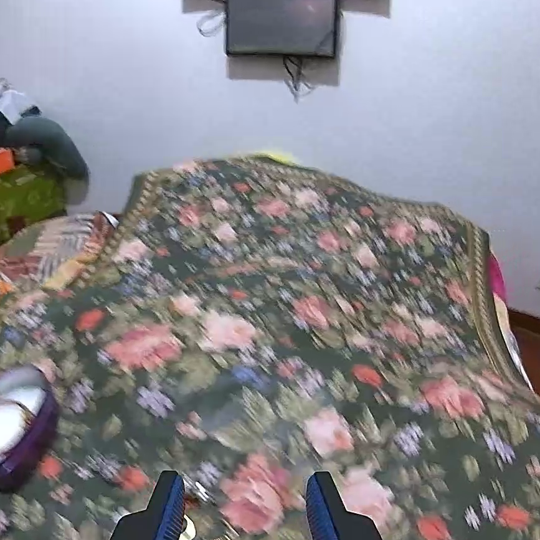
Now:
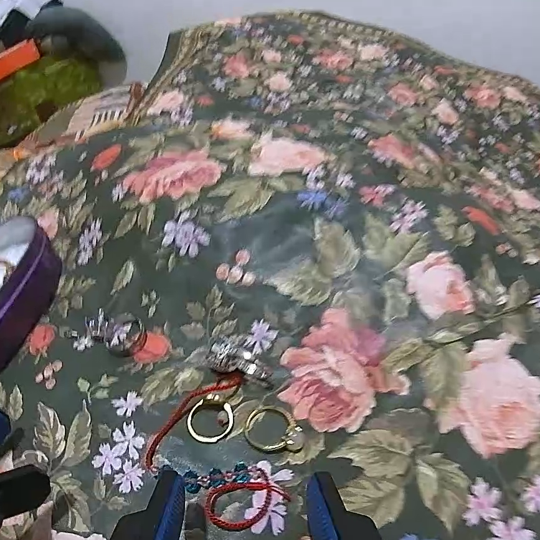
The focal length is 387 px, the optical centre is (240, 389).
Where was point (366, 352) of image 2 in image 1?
[278, 482]
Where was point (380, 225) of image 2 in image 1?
[290, 392]
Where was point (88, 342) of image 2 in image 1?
[89, 473]
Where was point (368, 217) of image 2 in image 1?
[281, 386]
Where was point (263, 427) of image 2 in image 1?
[212, 532]
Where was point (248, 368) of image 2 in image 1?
[203, 496]
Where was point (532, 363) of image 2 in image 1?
[386, 480]
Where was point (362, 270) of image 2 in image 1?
[276, 426]
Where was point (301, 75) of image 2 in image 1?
[244, 225]
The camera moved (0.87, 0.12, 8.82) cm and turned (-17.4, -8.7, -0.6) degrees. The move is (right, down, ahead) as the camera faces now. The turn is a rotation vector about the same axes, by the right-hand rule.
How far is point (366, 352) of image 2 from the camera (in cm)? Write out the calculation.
In image 1: (278, 482)
Lens distortion: too large to triangulate
Depth: about 15.6 cm
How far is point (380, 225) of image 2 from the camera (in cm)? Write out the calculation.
In image 1: (290, 392)
Lens distortion: too large to triangulate
Depth: about 16.4 cm
